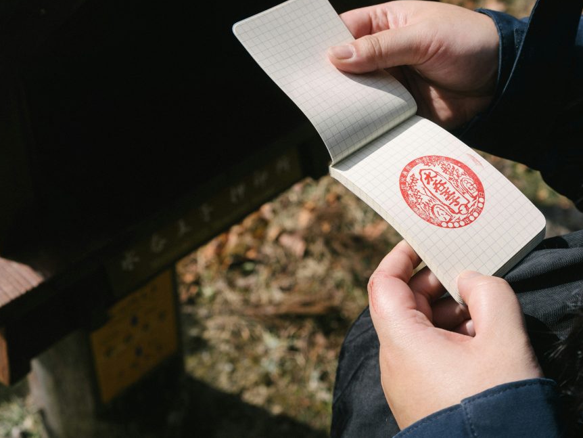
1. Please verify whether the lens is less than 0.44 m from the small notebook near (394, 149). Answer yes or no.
No
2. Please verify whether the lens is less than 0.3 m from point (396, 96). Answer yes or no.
No
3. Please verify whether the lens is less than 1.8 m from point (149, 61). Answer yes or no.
Yes
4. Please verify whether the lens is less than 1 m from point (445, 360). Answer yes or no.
Yes
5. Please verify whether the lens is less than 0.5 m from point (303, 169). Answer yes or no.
No
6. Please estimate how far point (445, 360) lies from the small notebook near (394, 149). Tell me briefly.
From point (445, 360) to the small notebook near (394, 149) it is 15.7 cm.
